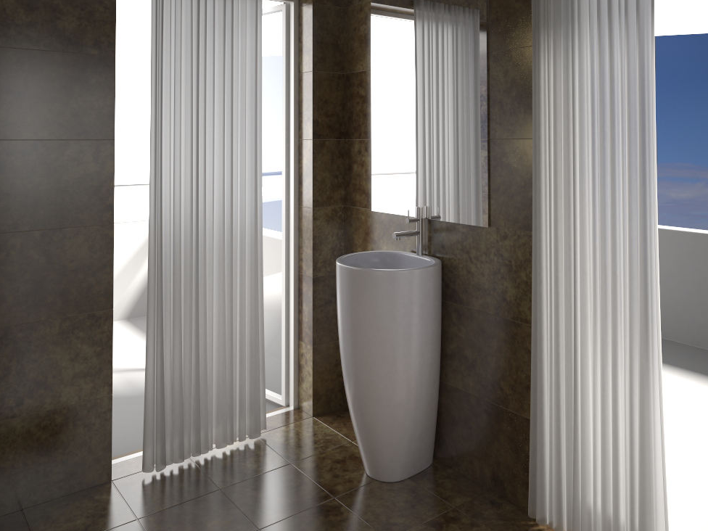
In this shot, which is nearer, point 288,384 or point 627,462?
point 627,462

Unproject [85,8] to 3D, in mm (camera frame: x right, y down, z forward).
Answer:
(-1118, -1047, 2440)

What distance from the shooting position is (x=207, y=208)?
2.91m

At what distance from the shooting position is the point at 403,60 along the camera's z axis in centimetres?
285

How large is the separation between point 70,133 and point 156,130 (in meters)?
0.34

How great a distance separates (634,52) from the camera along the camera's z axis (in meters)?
1.96

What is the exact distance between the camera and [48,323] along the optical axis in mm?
2617

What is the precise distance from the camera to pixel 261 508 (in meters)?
2.70

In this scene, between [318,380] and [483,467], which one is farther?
[318,380]

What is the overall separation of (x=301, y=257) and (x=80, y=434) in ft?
4.15

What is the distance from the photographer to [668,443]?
10.7 ft

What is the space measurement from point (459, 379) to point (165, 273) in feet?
4.45

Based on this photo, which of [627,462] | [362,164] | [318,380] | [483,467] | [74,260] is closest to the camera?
[627,462]

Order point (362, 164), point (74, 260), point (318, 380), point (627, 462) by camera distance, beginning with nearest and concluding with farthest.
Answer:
point (627, 462)
point (74, 260)
point (362, 164)
point (318, 380)

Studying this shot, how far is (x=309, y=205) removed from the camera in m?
3.30

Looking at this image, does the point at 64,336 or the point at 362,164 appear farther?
the point at 362,164

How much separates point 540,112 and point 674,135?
14430 mm

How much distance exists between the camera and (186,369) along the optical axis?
116 inches

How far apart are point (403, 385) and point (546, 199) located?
95 centimetres

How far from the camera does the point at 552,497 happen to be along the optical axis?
8.18 feet

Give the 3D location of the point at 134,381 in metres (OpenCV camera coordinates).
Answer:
(-1.32, 0.68, 4.04)

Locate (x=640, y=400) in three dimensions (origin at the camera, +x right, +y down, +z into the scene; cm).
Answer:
(91, 42, 214)

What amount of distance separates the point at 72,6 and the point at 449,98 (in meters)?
1.63
